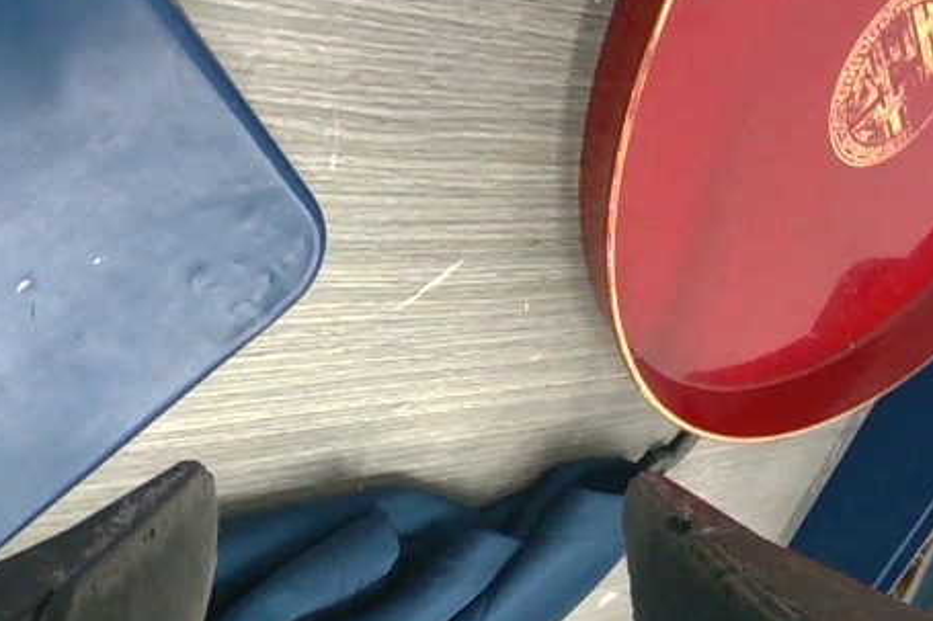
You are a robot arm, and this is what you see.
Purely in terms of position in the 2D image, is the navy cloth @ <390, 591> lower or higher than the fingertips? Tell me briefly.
In the 2D image, the navy cloth @ <390, 591> appears lower than the fingertips.
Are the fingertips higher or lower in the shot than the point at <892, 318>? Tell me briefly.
In the shot, the fingertips appear lower than the point at <892, 318>.
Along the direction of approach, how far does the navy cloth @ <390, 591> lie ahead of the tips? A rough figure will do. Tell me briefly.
Along the tool axis, the navy cloth @ <390, 591> sits beyond the tool tip by 6cm.
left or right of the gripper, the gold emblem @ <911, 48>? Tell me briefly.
Relative to the end effector, the gold emblem @ <911, 48> falls on the right.
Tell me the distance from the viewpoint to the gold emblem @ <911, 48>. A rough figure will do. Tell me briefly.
Measured from the camera, the gold emblem @ <911, 48> is 32cm away.
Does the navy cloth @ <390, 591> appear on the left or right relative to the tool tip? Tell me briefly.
Compared with the jaws, the navy cloth @ <390, 591> is off to the left.
